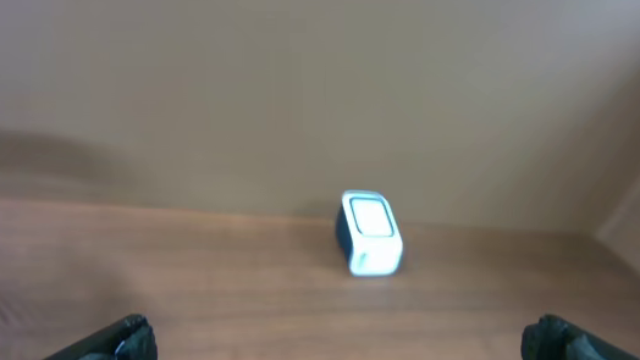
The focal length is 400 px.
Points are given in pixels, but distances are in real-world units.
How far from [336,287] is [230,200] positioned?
0.785 ft

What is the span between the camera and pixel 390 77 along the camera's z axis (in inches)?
24.95

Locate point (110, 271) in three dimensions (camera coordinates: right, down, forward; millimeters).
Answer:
(-272, 120, 528)

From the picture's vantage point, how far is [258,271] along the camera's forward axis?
1.932 ft

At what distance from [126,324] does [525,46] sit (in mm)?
736

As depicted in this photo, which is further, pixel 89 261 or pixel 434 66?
pixel 434 66

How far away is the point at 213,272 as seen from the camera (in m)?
0.566

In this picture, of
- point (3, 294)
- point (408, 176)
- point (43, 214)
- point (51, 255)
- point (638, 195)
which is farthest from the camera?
point (638, 195)

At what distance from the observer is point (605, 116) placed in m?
0.778

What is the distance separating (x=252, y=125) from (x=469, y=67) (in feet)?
1.217

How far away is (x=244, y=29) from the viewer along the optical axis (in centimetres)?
55.2

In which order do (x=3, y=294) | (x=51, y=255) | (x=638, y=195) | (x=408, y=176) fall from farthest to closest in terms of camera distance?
1. (x=638, y=195)
2. (x=408, y=176)
3. (x=51, y=255)
4. (x=3, y=294)

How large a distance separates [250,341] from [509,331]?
405 millimetres

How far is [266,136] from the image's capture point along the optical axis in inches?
25.32

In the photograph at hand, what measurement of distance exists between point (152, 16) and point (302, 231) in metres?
0.392

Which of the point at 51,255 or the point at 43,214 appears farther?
the point at 43,214

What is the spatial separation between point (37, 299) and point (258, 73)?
15.54 inches

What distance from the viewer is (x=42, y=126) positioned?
0.563m

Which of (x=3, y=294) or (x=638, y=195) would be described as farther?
(x=638, y=195)

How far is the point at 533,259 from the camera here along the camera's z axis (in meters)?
0.807

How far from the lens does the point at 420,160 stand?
2.415 feet

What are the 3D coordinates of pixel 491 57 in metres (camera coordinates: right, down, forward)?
(0.288, -0.205, 0.653)

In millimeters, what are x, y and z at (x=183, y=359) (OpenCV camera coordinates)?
(-151, 200, 443)
